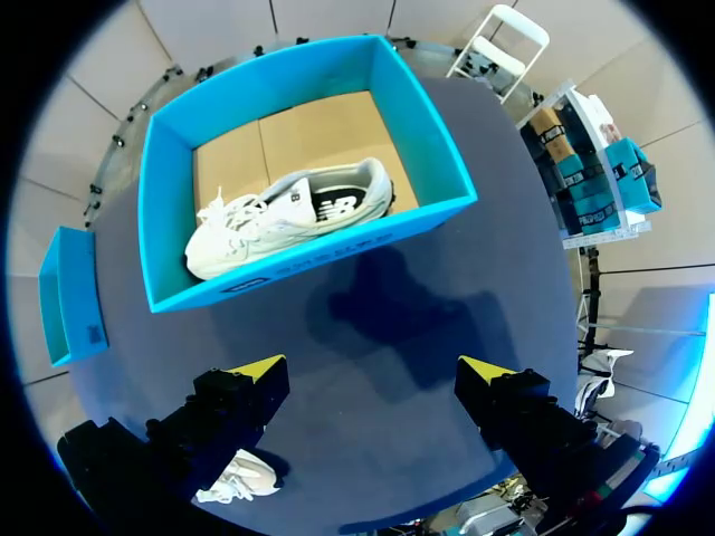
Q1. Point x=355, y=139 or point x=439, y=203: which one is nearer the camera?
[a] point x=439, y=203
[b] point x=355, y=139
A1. [a]

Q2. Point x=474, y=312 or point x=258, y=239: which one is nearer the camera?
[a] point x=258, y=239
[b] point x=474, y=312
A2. [a]

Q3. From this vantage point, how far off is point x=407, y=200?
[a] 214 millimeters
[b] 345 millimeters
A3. [b]

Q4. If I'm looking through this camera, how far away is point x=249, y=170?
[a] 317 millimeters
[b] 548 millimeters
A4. [a]

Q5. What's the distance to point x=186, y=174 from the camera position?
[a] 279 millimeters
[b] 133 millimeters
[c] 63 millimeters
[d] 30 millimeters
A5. [a]

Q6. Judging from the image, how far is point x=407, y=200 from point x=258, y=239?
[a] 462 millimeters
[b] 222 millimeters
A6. [b]

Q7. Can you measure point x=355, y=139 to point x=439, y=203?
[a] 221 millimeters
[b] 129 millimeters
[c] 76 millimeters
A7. [a]

